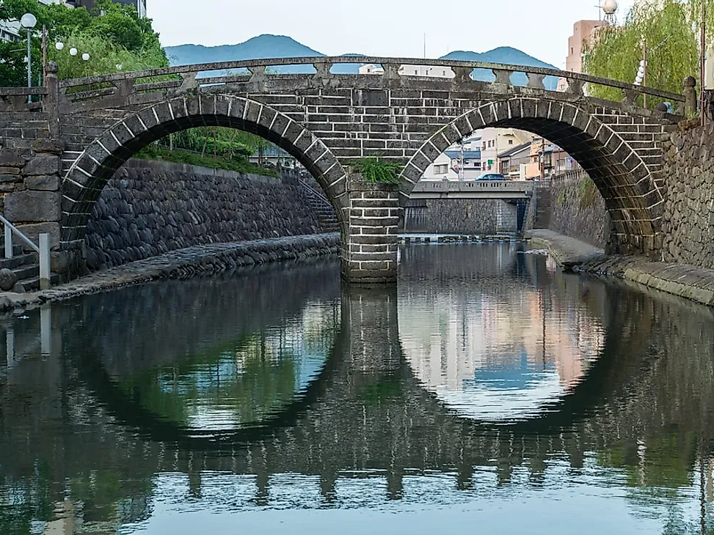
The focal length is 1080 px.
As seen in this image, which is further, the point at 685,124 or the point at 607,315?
the point at 685,124

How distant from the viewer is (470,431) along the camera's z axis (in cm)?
1054

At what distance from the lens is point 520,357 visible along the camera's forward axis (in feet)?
51.8

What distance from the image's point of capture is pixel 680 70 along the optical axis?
39393 mm

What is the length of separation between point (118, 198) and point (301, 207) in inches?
1110

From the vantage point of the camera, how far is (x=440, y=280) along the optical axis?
33921 mm

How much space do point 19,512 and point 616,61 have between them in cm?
3716

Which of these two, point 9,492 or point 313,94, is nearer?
point 9,492

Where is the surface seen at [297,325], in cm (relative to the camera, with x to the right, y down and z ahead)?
(-114, 112, 2070)

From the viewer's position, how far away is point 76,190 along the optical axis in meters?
29.0

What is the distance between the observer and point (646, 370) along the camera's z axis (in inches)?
573

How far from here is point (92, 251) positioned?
3236cm

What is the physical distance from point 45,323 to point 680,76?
27139 millimetres

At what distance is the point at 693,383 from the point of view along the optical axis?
1333 cm

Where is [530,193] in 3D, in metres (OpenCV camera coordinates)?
(12.29, -5.23, 76.48)

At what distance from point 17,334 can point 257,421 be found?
8.68 meters

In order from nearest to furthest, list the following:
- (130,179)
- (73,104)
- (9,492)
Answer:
(9,492) < (73,104) < (130,179)

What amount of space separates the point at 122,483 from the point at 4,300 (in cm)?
1452

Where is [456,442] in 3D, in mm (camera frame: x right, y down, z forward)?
(924, 1633, 10057)

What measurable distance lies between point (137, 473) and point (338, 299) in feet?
57.7

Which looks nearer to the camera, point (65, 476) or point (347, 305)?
point (65, 476)

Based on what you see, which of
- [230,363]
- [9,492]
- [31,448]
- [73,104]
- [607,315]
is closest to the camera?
[9,492]

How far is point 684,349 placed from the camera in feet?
53.7
